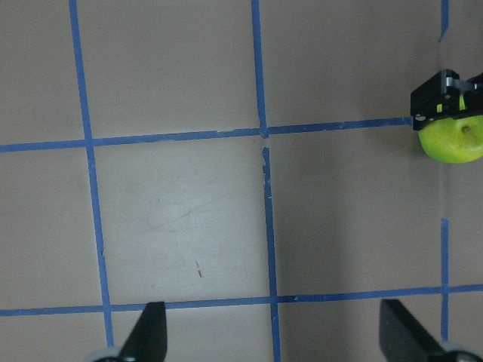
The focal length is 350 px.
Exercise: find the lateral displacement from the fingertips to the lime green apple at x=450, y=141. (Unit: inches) Around 8.8 inches to the right.
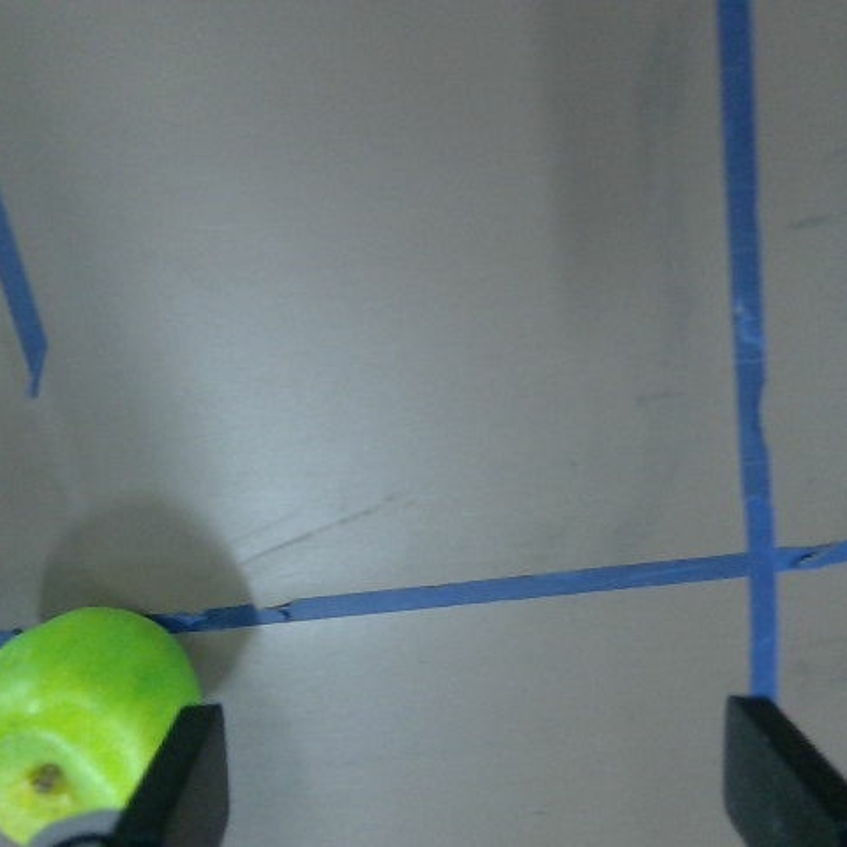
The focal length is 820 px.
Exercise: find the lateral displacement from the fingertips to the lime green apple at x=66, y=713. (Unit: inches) Around 4.9 inches to the left.
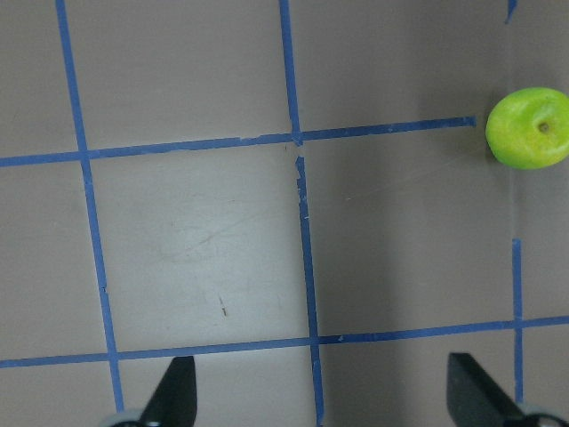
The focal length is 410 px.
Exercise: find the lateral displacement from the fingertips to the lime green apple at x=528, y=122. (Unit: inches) Around 8.4 inches to the right.
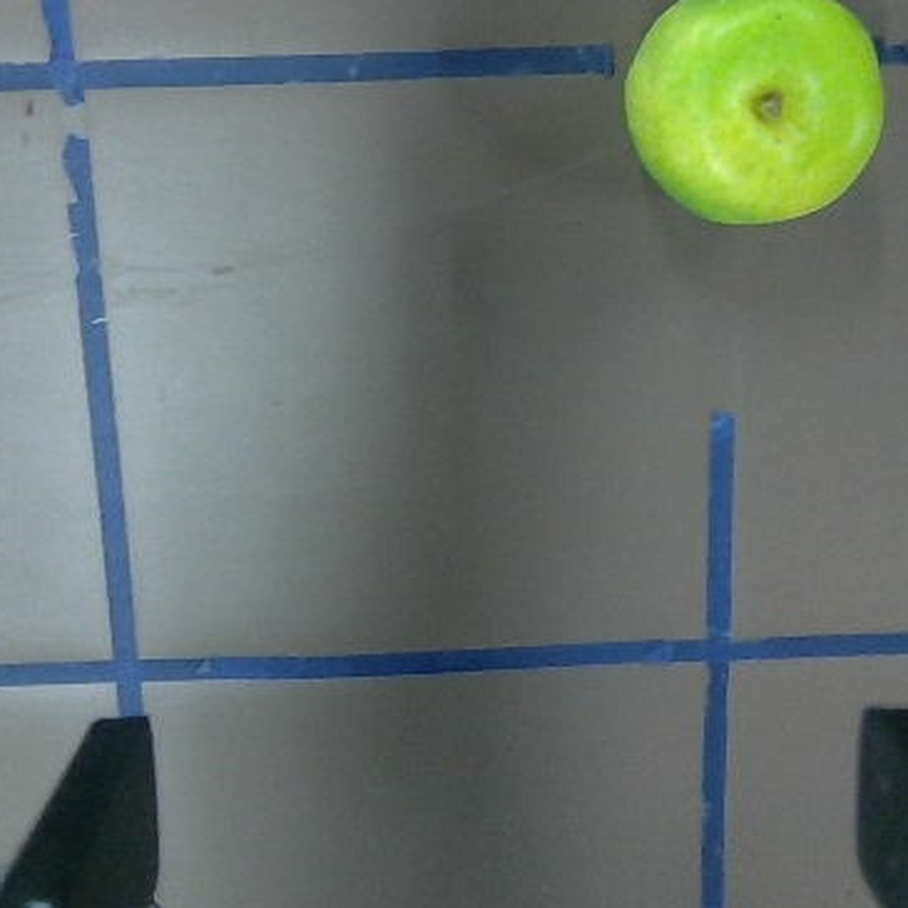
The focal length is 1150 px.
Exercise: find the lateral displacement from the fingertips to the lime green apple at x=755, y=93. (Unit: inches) Around 3.6 inches to the right.
